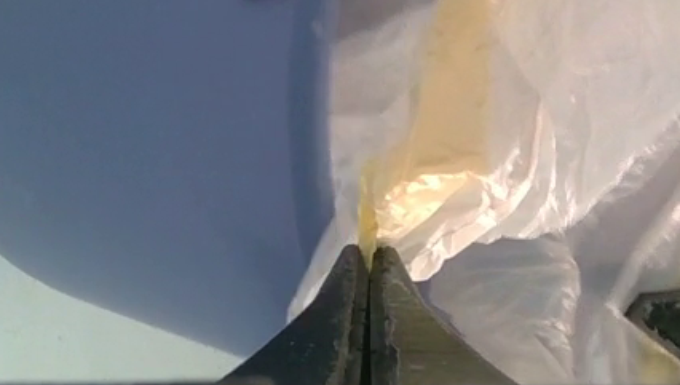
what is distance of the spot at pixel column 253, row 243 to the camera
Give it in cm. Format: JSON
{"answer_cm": 19.4}
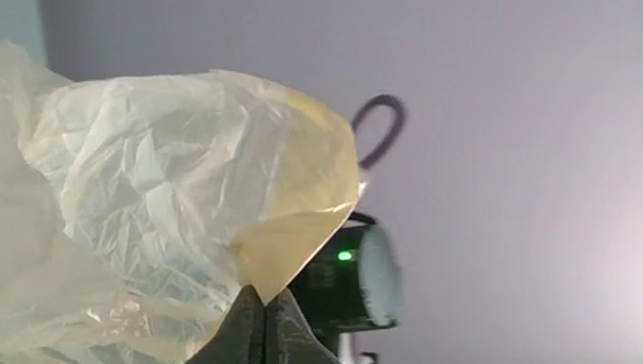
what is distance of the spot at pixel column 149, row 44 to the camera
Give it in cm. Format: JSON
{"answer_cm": 77.7}
